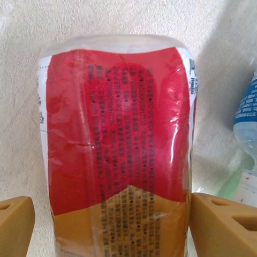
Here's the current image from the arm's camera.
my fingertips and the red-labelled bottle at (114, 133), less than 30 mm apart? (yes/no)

No.

